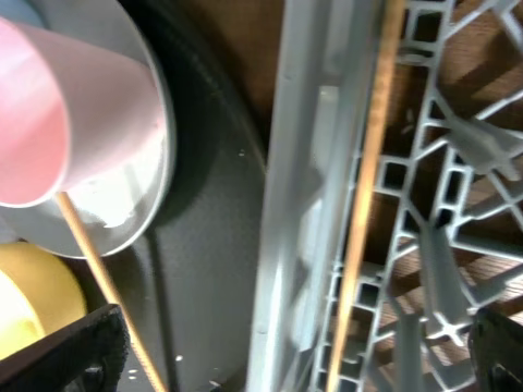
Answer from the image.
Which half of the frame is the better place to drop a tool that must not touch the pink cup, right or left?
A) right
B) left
A
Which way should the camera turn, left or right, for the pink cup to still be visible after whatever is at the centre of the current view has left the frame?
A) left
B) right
A
